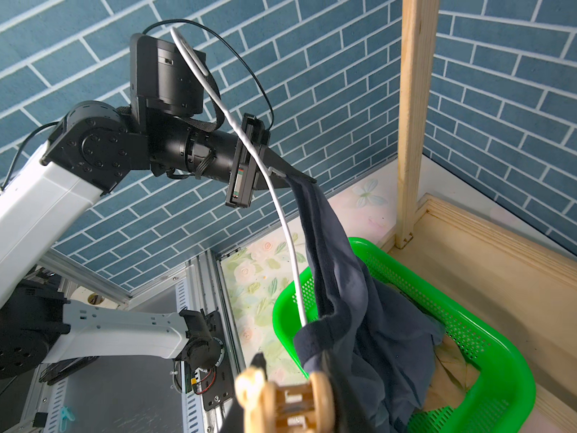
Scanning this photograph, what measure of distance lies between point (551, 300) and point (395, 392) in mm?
359

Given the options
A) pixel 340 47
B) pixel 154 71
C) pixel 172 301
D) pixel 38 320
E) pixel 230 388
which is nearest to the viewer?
pixel 154 71

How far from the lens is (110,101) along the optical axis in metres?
0.457

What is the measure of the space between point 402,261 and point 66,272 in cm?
82.8

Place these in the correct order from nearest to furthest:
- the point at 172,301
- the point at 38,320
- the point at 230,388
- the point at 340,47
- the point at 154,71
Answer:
the point at 154,71 < the point at 38,320 < the point at 230,388 < the point at 340,47 < the point at 172,301

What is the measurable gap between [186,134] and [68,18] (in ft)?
1.060

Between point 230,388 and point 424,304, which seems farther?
point 230,388

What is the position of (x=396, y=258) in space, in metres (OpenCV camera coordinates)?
(0.262, 0.096, 0.587)

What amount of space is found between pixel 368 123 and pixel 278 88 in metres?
0.312

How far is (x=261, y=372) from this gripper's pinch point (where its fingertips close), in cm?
1.7

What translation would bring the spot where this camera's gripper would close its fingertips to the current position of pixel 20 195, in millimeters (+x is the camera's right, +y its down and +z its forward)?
(-242, -71, 127)

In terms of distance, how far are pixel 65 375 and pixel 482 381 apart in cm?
96.1

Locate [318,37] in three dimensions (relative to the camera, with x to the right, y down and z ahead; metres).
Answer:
(0.065, -0.361, 0.541)

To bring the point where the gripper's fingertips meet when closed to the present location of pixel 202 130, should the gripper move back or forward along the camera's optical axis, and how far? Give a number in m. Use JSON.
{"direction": "forward", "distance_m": 0.180}

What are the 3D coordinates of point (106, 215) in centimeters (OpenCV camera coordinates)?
(-43.6, -0.1, 58.2)

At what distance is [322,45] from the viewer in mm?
554

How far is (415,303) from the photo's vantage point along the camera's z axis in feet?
1.575

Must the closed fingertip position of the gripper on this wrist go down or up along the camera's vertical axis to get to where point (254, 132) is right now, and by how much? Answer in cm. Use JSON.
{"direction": "up", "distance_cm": 14.1}

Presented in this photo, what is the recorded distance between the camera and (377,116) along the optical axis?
73.5cm

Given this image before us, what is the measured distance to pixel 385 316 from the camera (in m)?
0.415

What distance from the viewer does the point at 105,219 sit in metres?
0.588

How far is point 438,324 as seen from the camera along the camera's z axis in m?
0.426

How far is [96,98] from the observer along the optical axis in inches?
17.65

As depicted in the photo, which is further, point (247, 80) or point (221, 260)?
point (221, 260)

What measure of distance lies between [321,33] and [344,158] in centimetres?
33.0

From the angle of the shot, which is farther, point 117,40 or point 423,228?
point 423,228

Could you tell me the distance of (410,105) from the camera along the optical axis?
0.341 metres
